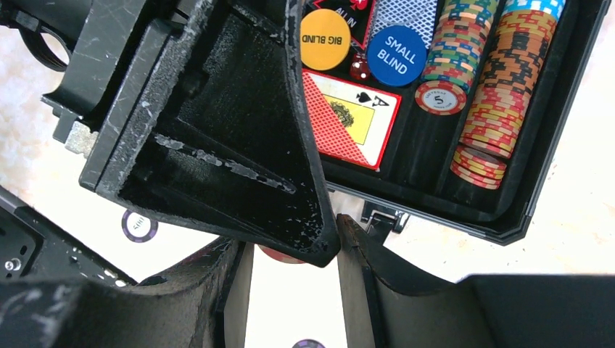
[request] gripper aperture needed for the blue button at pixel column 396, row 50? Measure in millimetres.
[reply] 48
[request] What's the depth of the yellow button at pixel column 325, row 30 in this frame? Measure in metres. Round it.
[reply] 0.26
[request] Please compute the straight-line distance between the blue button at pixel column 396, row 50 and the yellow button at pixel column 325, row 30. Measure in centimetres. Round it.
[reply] 6
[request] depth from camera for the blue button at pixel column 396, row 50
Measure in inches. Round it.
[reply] 10
